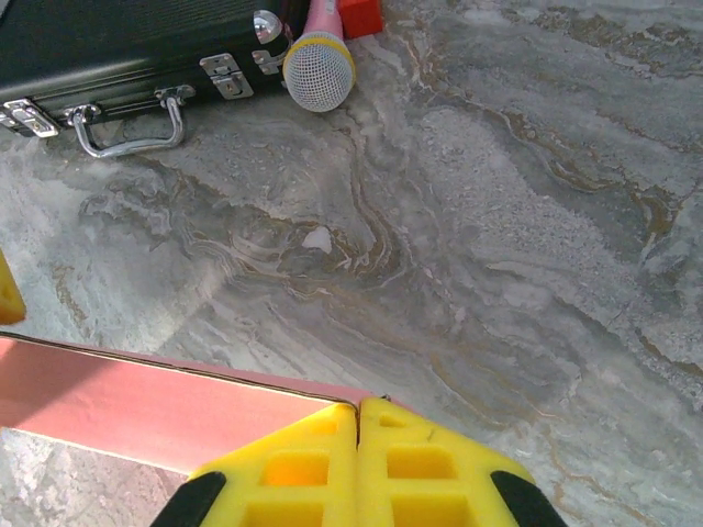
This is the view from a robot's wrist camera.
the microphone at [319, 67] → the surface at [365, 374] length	21 cm
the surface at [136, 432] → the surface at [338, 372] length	14 cm
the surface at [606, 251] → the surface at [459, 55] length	18 cm
